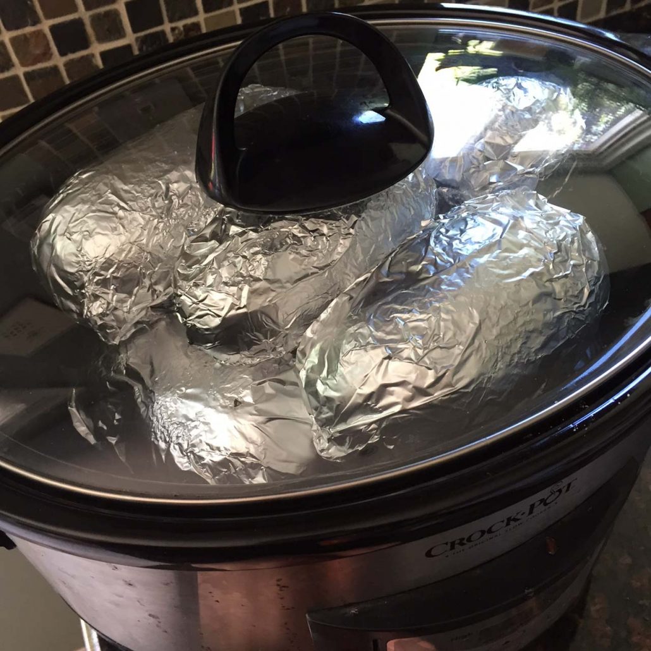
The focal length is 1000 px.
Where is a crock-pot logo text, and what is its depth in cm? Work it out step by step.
Pixel: (500, 523)
Opposite edges: (429, 558), (575, 482)
Size in the image = √((575 − 429)² + (558 − 482)²) = 165 px
Real size ≈ 5.7 cm
Distance = focal length × real size / size in the image = 1000 × 5.7 / 165 = 34.5 cm
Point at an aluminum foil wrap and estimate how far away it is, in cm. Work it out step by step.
Pixel: (453, 318)
Opposite edges: (312, 407), (588, 230)
Size in the image = √((588 − 312)² + (407 − 230)²) = 328 px
Real size ≈ 11.9 cm
Distance = focal length × real size / size in the image = 1000 × 11.9 / 328 = 36.3 cm
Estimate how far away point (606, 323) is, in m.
0.366
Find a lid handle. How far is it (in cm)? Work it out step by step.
Pixel: (311, 128)
Opposite edges: (196, 164), (423, 97)
Size in the image = √((423 − 196)² + (164 − 97)²) = 237 px
Real size ≈ 9.2 cm
Distance = focal length × real size / size in the image = 1000 × 9.2 / 237 = 38.8 cm
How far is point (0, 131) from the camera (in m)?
0.469
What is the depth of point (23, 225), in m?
0.444
